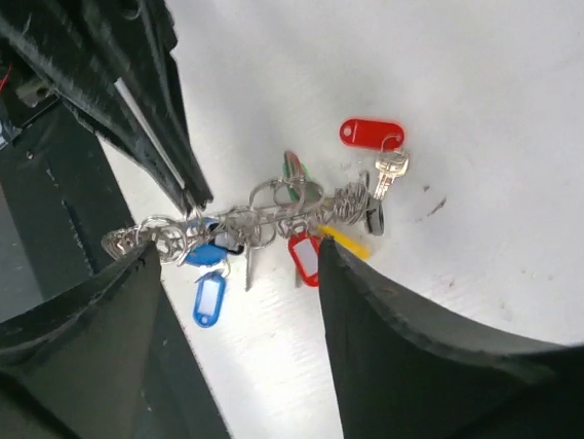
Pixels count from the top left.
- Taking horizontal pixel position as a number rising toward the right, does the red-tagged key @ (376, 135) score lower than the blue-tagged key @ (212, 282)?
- No
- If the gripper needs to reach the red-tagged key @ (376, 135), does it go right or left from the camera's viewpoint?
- Right
